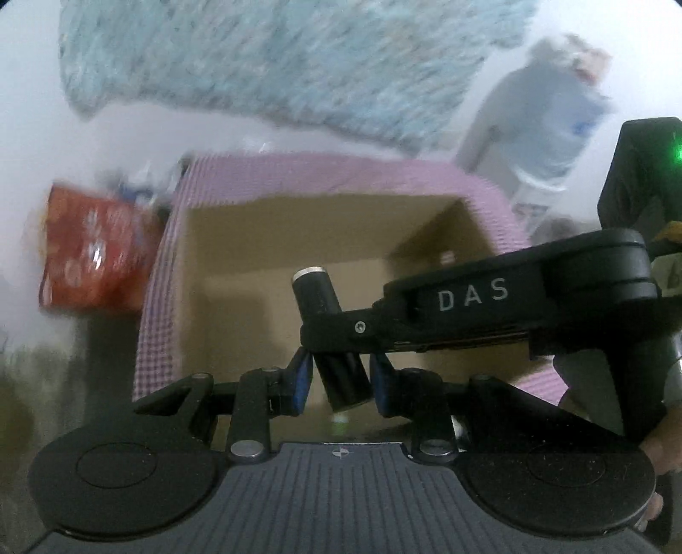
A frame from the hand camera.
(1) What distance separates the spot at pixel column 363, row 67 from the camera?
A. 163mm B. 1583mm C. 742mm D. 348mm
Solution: C.
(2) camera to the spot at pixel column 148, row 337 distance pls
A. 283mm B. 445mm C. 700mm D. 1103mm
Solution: A.
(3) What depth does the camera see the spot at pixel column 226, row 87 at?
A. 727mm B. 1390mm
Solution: A.
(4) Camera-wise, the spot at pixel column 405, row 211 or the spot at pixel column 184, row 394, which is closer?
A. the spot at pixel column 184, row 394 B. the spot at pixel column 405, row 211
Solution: A.
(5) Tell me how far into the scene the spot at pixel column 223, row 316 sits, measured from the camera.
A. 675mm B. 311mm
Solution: B.
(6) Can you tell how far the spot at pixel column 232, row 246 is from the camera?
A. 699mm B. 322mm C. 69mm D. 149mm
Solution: B.
